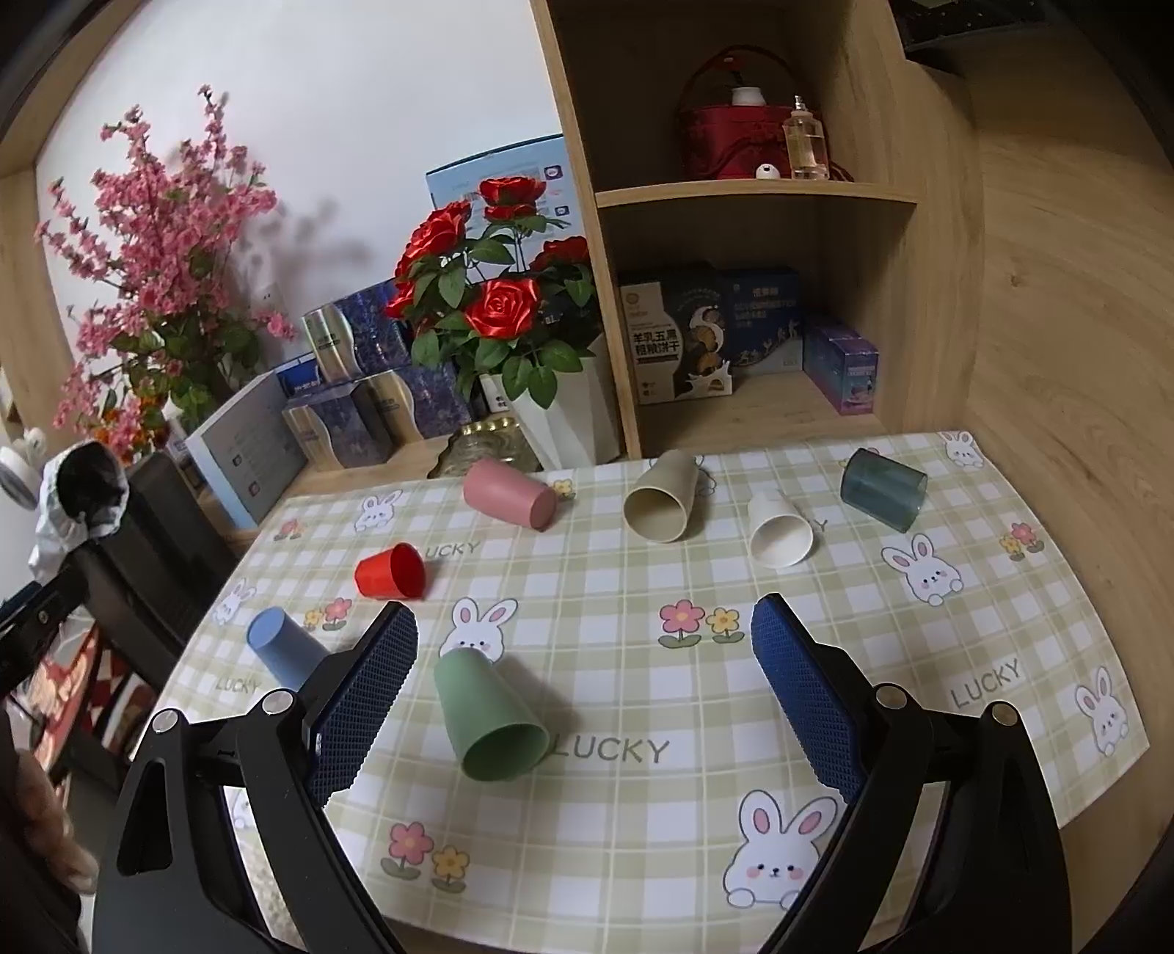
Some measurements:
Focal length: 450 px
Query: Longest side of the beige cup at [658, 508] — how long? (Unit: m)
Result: 0.111 metres.
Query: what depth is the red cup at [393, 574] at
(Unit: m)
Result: 0.466 metres.
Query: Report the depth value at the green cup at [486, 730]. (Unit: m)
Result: 0.273 metres.
